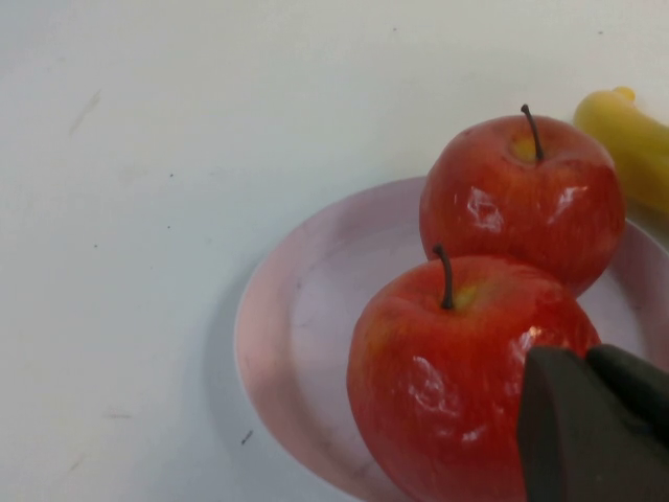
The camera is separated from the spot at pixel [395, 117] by 16.0 in.
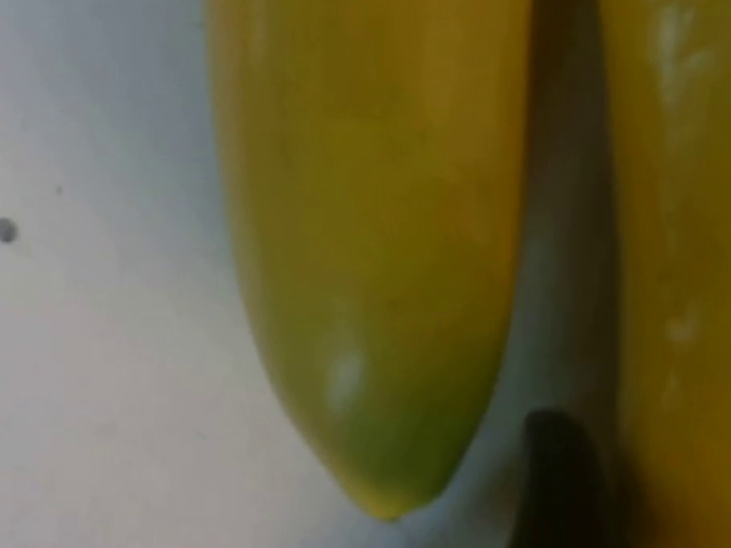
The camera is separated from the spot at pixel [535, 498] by 3.6 in.
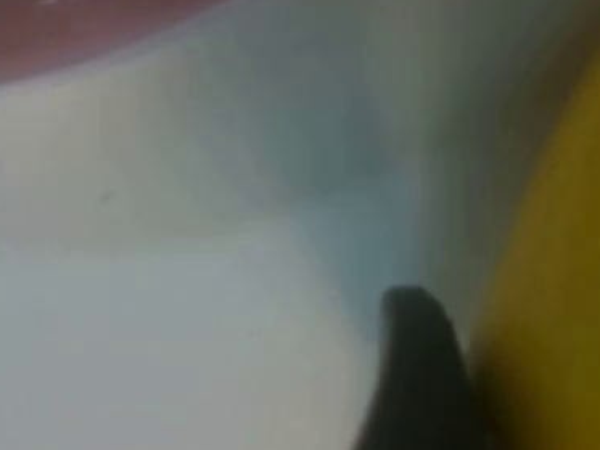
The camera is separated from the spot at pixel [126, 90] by 6.3 in.
